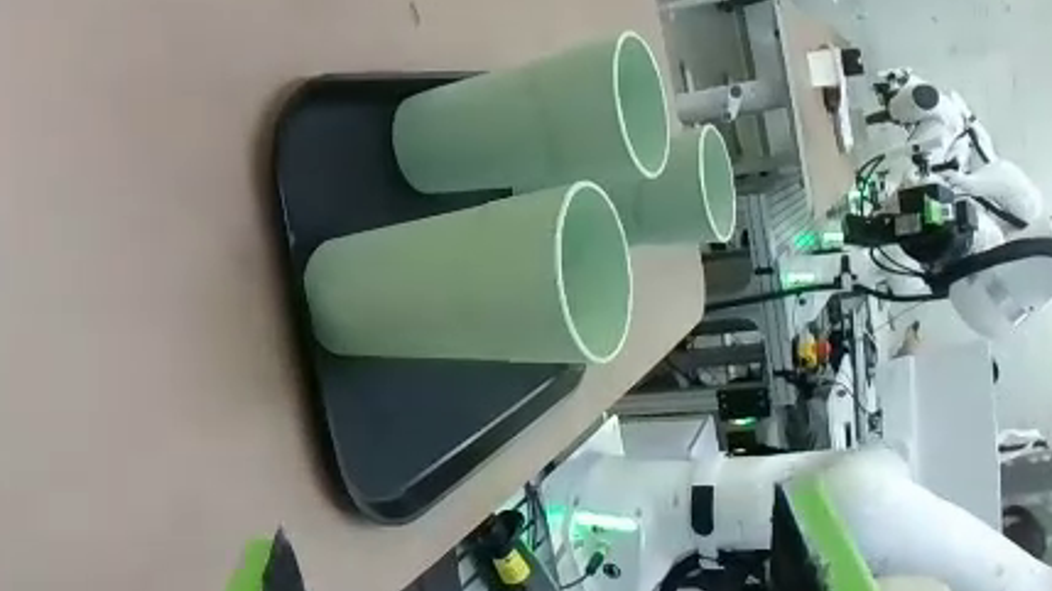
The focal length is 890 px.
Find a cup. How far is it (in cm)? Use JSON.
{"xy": [518, 280], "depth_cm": 38.9}
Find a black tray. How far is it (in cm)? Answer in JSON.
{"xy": [408, 427], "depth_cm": 52.6}
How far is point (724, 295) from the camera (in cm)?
240.1
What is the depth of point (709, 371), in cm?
279.9
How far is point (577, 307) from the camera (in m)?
0.453
